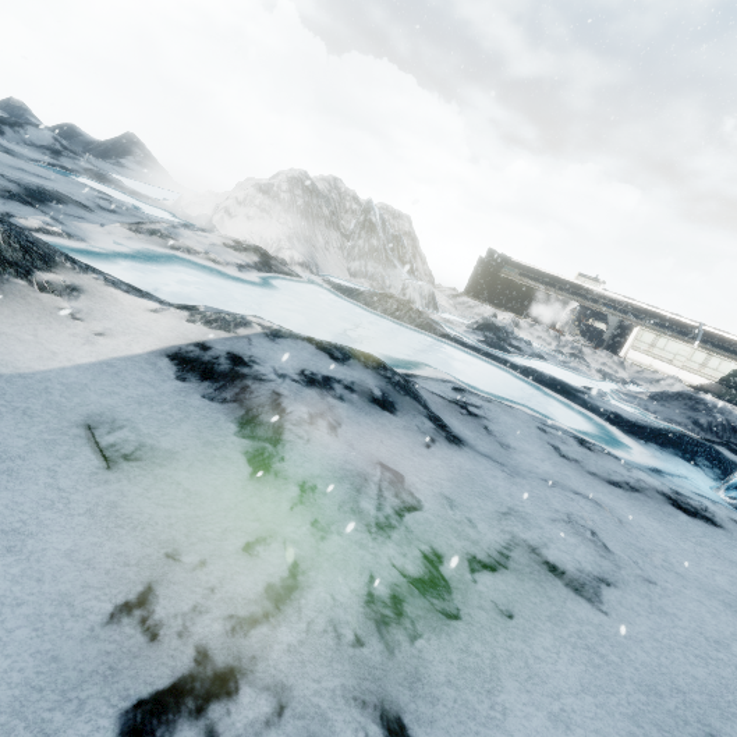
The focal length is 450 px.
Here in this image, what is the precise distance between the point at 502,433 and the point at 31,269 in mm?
8836

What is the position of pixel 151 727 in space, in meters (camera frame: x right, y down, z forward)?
(-1.12, 1.84, 2.20)

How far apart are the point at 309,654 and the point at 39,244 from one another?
24.0 ft

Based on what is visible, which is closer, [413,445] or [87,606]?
[87,606]

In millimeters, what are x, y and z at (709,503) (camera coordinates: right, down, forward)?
(7026, 2799, 9493)

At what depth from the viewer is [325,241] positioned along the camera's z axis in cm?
2897

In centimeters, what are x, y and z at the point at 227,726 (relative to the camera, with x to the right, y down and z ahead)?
(-75, 191, 231)

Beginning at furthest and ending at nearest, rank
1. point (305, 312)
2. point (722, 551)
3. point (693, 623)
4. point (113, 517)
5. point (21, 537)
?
point (305, 312) → point (722, 551) → point (693, 623) → point (113, 517) → point (21, 537)

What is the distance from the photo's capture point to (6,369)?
180 inches

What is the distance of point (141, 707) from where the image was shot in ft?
7.49

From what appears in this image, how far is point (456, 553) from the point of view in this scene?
455 cm

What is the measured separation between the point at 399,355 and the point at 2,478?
460 inches

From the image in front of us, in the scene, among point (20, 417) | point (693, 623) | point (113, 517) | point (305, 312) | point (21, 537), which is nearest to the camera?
point (21, 537)

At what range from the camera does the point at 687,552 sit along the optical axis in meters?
7.32

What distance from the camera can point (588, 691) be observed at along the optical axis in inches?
147

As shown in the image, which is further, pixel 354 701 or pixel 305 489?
pixel 305 489

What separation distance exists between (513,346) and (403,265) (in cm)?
1131

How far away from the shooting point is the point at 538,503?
6.60 meters

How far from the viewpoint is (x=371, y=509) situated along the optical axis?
14.9ft

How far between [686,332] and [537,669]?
44627 mm

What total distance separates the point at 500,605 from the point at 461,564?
478 millimetres

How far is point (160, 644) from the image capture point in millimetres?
2634

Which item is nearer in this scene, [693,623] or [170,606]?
[170,606]
